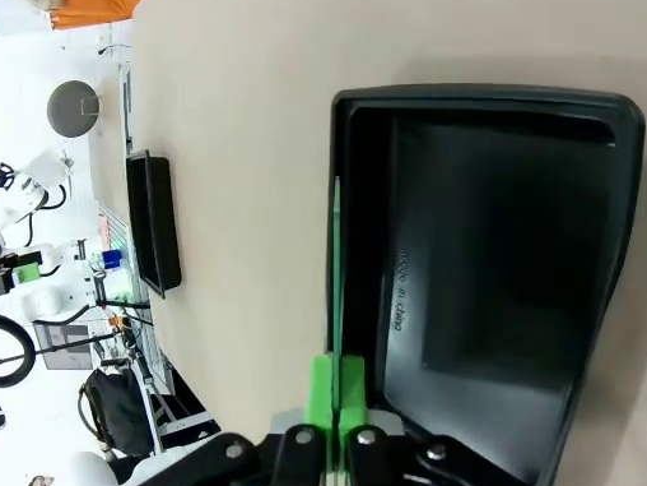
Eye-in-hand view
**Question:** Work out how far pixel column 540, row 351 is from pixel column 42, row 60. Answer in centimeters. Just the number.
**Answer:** 342.8

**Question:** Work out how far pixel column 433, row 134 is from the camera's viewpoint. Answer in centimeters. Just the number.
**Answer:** 19.6

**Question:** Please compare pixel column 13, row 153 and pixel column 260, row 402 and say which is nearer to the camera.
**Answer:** pixel column 260, row 402

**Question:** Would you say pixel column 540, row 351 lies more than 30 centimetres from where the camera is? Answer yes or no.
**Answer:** No.

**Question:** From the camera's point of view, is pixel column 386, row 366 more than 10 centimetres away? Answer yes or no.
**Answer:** Yes.

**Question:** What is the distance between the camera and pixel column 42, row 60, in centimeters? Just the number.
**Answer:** 257.5

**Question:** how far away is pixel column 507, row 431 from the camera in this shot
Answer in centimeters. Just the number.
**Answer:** 18.1

